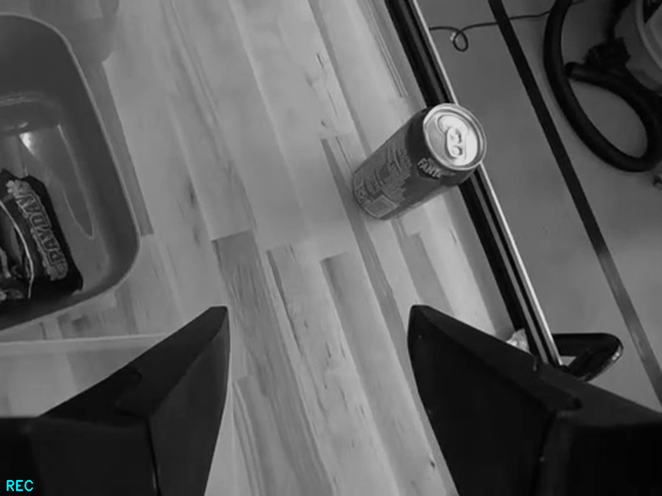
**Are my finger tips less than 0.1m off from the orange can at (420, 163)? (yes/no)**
no

